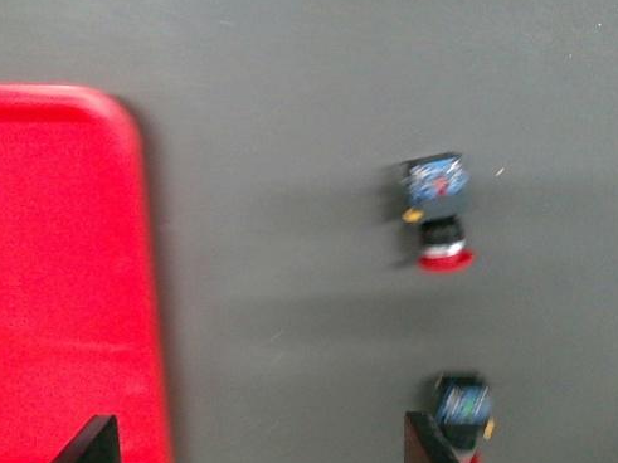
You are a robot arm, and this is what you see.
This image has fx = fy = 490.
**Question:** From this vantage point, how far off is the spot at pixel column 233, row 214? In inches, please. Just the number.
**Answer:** 13.5

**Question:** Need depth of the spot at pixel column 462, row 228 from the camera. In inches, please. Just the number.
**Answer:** 14.1

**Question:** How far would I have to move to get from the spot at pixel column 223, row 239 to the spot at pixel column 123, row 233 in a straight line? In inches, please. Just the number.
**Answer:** 2.7

